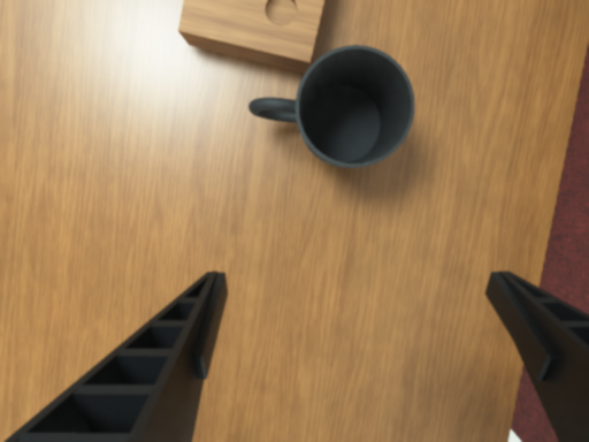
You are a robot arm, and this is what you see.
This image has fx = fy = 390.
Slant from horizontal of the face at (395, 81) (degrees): 88
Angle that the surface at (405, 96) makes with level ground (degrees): 87
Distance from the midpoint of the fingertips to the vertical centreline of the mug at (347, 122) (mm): 86
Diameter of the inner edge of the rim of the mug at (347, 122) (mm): 83
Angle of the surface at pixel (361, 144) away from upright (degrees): 90
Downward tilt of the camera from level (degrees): 85
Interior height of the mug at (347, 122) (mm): 88
